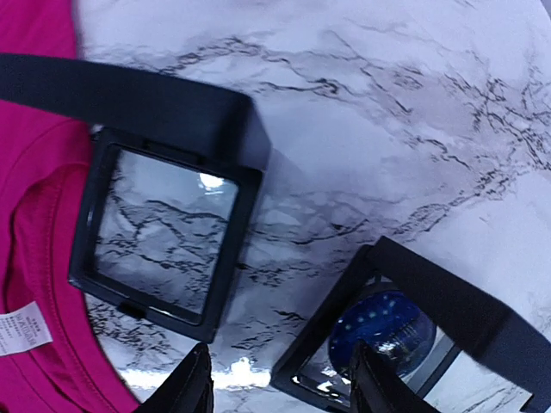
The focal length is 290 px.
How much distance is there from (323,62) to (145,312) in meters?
0.125

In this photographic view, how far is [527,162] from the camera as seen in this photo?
11.5cm

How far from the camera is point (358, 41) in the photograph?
114 mm

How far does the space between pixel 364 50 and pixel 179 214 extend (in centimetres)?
10.6

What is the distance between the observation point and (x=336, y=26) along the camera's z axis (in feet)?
0.372

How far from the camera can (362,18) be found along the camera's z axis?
0.372ft

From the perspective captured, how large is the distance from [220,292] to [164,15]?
0.127 metres

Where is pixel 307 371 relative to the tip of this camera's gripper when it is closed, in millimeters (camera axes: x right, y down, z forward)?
(12, 17, 16)

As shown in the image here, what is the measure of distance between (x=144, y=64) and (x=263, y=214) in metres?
0.086

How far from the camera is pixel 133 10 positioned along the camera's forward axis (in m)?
0.112

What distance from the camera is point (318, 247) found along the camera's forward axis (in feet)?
0.373

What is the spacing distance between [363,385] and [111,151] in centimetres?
12.7

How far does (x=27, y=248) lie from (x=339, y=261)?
146 mm

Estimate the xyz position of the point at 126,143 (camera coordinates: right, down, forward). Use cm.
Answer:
(-5.9, -2.5, 10.5)

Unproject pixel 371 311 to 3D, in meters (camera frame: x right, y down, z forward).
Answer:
(0.034, 0.039, 0.098)

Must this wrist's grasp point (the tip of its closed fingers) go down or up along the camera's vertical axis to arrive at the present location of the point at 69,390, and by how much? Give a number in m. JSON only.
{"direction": "down", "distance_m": 0.047}

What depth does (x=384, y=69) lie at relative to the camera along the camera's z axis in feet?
0.373

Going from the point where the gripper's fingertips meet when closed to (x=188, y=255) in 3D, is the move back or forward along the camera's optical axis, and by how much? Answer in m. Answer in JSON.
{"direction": "forward", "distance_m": 0.019}

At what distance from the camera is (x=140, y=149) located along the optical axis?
106 mm

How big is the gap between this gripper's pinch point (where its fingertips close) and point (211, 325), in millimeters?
29

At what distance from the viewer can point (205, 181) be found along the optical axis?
11.2cm

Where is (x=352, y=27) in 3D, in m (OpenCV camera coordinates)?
(0.034, -0.080, 0.114)
